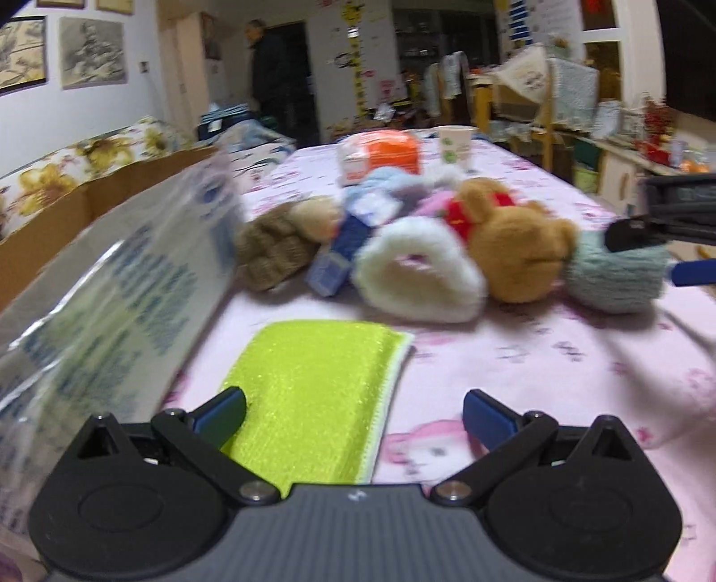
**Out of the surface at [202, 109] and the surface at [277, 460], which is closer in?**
The surface at [277, 460], it seems.

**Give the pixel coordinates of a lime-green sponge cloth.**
[313, 399]

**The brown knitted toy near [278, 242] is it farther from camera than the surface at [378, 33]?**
no

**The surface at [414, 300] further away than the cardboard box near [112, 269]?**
yes

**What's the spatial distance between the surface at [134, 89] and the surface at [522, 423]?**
My estimate is 2173 mm.

